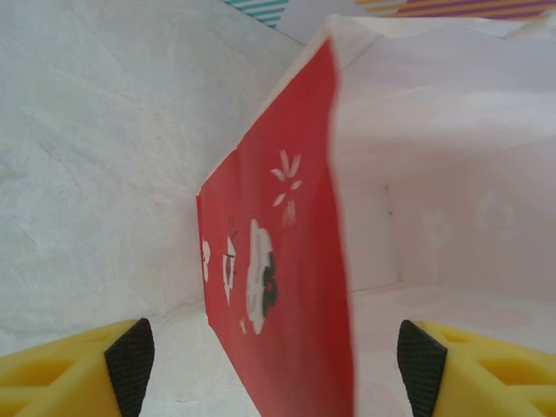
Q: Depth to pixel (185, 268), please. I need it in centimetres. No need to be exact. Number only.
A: 30
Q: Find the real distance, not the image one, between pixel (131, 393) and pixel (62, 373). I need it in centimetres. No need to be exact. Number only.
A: 2
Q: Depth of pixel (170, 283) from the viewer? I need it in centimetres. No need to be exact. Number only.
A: 30
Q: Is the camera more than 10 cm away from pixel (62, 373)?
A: No
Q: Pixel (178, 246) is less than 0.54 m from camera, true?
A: Yes
